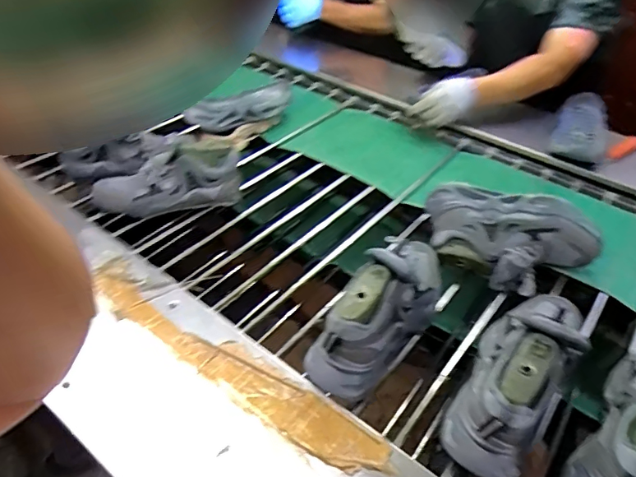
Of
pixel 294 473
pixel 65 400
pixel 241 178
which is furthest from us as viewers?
pixel 241 178

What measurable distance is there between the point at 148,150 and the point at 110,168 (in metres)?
0.082

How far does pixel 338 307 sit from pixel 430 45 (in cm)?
100.7

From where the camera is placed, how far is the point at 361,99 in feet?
4.332

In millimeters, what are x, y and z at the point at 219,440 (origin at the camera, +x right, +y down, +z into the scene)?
(-120, 247, 570)

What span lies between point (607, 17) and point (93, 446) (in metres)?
1.445

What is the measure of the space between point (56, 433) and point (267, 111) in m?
0.947

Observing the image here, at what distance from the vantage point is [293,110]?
1197 mm

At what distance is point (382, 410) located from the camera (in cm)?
131.0

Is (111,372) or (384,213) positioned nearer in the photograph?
(111,372)

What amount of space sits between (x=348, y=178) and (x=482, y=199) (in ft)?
1.035

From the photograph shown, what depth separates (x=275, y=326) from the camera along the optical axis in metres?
1.125

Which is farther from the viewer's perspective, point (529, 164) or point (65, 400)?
point (529, 164)

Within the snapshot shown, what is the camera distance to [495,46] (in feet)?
4.327

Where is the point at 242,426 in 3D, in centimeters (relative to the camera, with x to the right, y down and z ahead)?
(-9.5, 23.6, 58.4)

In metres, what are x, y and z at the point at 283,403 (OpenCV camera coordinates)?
(-0.046, 0.216, 0.609)

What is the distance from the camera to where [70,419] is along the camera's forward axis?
588mm

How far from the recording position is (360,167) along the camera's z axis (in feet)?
3.739

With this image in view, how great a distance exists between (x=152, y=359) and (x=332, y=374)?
0.826 ft

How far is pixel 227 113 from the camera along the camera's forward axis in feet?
3.433

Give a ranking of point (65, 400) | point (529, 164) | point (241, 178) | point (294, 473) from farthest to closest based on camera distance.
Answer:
point (529, 164), point (241, 178), point (65, 400), point (294, 473)

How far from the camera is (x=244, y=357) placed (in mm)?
654

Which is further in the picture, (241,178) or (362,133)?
(362,133)
